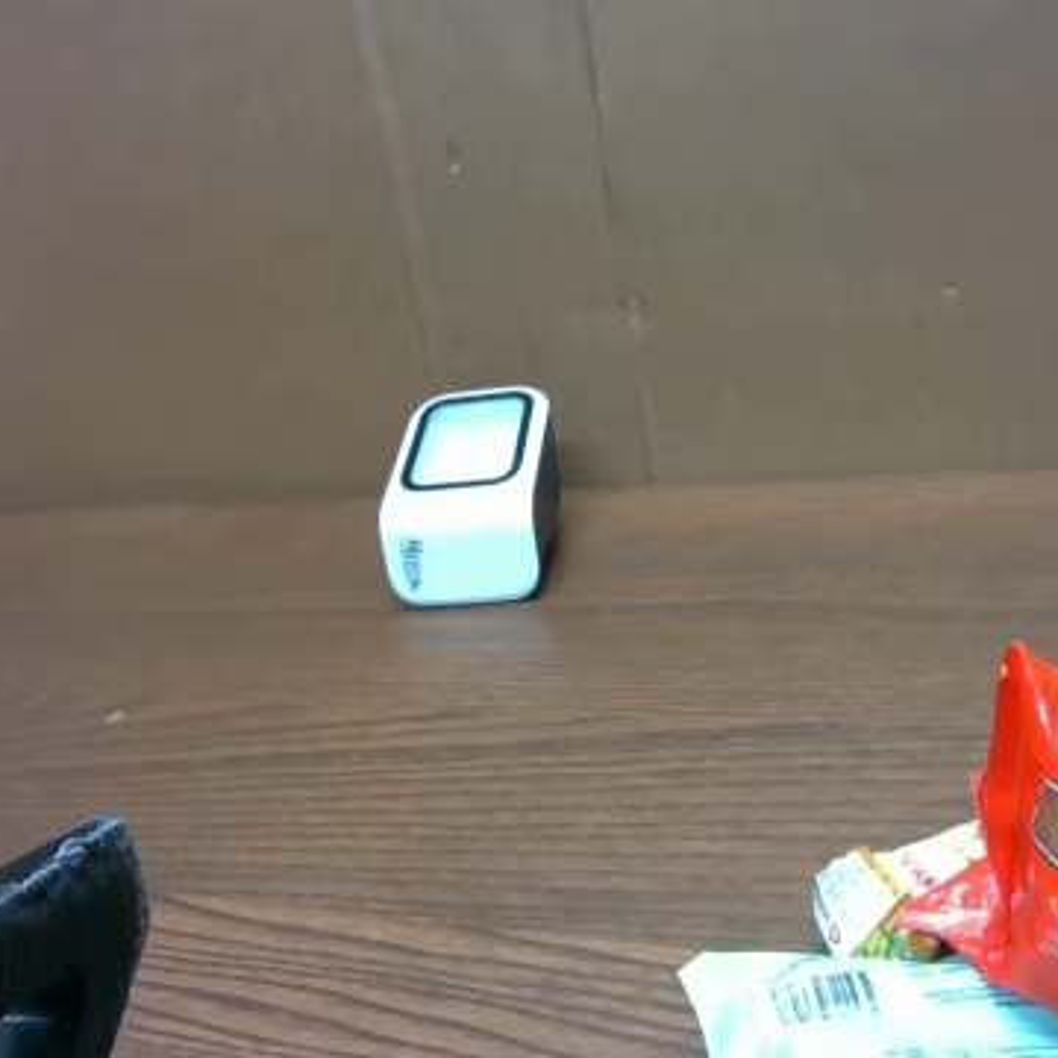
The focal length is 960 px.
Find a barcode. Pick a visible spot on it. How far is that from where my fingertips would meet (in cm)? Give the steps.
Where the fingertips would meet: at (600, 874), depth: about 9.5 cm
Barcode: at (803, 997), depth: about 21.5 cm
Forward = object depth - fingertip depth = 21.5 - 9.5 = 12.0 cm
Right of the fingertips: about 4.6 cm
Down from the fingertips: about 7.3 cm
Straight-line distance = sqrt(forward^2 + right^2 + down^2) = sqrt(12.0^2 + 4.6^2 + 7.3^2) = 14.8 cm
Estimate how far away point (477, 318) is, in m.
0.65
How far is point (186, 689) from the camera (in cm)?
50.9
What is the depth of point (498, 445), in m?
0.56
